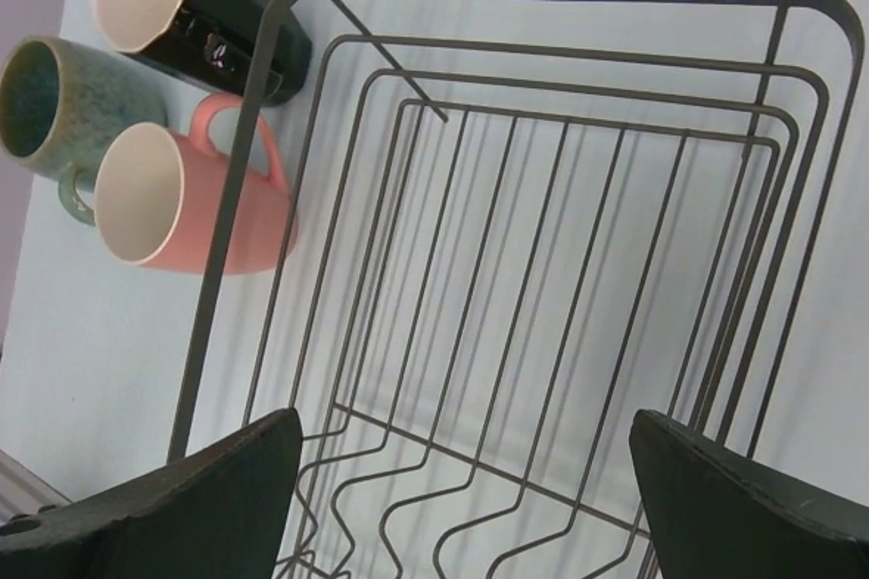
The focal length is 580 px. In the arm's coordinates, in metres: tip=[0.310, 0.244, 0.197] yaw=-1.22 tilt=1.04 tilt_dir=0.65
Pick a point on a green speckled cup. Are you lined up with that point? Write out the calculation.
Green speckled cup: at (68, 96)
Going straight down, the gripper lands at: (621, 411)
Error right in the image ~ -0.349 m
Error up in the image ~ 0.219 m
Image right, in the arm's axes = (cos(yaw), sin(yaw)) = (cos(-1.22), sin(-1.22)) = (0.344, -0.939)
Image up, in the arm's axes = (-sin(yaw), cos(yaw)) = (0.939, 0.344)
Move = error right * image right + error up * image up = -0.349 * (0.344, -0.939) + 0.219 * (0.939, 0.344) = (0.086, 0.403) m
New position = tip + move = (0.310, 0.244) + (0.086, 0.403) = (0.396, 0.647) m
Length of the move = sqrt(0.086**2 + 0.403**2) = 0.412 m
Lined up (within 0.02 m)? 0.412 >= 0.02, so no
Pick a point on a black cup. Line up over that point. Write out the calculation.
Black cup: at (195, 40)
Going straight down, the gripper lands at: (621, 411)
Error right in the image ~ -0.204 m
Error up in the image ~ 0.209 m
Image right, in the arm's axes = (cos(yaw), sin(yaw)) = (cos(-1.22), sin(-1.22)) = (0.344, -0.939)
Image up, in the arm's axes = (-sin(yaw), cos(yaw)) = (0.939, 0.344)
Move = error right * image right + error up * image up = -0.204 * (0.344, -0.939) + 0.209 * (0.939, 0.344) = (0.126, 0.263) m
New position = tip + move = (0.310, 0.244) + (0.126, 0.263) = (0.436, 0.507) m
Length of the move = sqrt(0.126**2 + 0.263**2) = 0.292 m
Lined up already (within 0.02 m)? 0.292 >= 0.02, so no
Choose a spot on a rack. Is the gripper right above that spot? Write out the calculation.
Rack: at (558, 239)
Going straight down, the gripper lands at: (621, 411)
Error right in the image ~ -0.030 m
Error up in the image ~ 0.095 m
Image right, in the arm's axes = (cos(yaw), sin(yaw)) = (cos(-1.22), sin(-1.22)) = (0.344, -0.939)
Image up, in the arm's axes = (-sin(yaw), cos(yaw)) = (0.939, 0.344)
Move = error right * image right + error up * image up = -0.030 * (0.344, -0.939) + 0.095 * (0.939, 0.344) = (0.079, 0.061) m
New position = tip + move = (0.310, 0.244) + (0.079, 0.061) = (0.389, 0.305) m
Length of the move = sqrt(0.079**2 + 0.061**2) = 0.100 m
Lined up (within 0.02 m)? 0.100 >= 0.02, so no
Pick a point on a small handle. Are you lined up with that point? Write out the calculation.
Small handle: at (68, 190)
Going straight down, the gripper lands at: (621, 411)
Error right in the image ~ -0.374 m
Error up in the image ~ 0.162 m
Image right, in the arm's axes = (cos(yaw), sin(yaw)) = (cos(-1.22), sin(-1.22)) = (0.344, -0.939)
Image up, in the arm's axes = (-sin(yaw), cos(yaw)) = (0.939, 0.344)
Move = error right * image right + error up * image up = -0.374 * (0.344, -0.939) + 0.162 * (0.939, 0.344) = (0.023, 0.407) m
New position = tip + move = (0.310, 0.244) + (0.023, 0.407) = (0.333, 0.651) m
Length of the move = sqrt(0.023**2 + 0.407**2) = 0.408 m
Lined up (within 0.02 m)? 0.408 >= 0.02, so no
